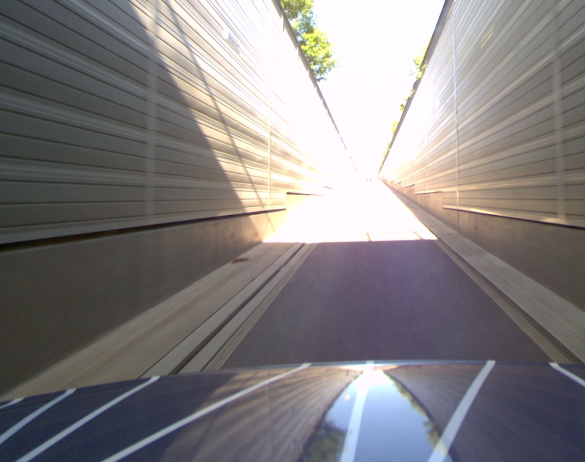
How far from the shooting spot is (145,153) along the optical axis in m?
4.63

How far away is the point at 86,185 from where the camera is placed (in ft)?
12.5

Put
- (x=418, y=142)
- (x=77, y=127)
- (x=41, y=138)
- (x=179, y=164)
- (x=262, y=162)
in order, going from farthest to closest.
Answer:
(x=418, y=142) > (x=262, y=162) > (x=179, y=164) > (x=77, y=127) > (x=41, y=138)

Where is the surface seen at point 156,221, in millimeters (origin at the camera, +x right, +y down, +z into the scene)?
(-1589, -153, 4902)

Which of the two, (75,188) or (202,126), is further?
(202,126)

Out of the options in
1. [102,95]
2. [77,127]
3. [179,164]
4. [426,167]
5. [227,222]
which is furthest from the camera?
[426,167]

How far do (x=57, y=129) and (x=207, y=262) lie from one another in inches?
126

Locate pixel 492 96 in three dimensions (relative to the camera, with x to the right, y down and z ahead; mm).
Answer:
(3524, -2347, 5500)

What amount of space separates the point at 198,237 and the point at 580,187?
17.0 ft

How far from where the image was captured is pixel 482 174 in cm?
640

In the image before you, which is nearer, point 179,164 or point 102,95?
point 102,95

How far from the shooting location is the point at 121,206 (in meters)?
4.32

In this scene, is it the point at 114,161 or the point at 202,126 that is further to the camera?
the point at 202,126

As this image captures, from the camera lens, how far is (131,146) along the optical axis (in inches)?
172

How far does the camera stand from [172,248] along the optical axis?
5.34 m

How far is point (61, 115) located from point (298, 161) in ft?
32.9

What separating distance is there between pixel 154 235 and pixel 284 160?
21.7 ft

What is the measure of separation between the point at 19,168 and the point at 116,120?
1.15 metres

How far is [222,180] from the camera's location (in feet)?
21.9

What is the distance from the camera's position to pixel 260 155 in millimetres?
8717

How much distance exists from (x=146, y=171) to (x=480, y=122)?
5.80 metres

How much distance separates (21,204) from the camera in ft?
10.7

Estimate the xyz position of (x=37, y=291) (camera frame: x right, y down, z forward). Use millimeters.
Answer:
(-1940, 441, 3437)
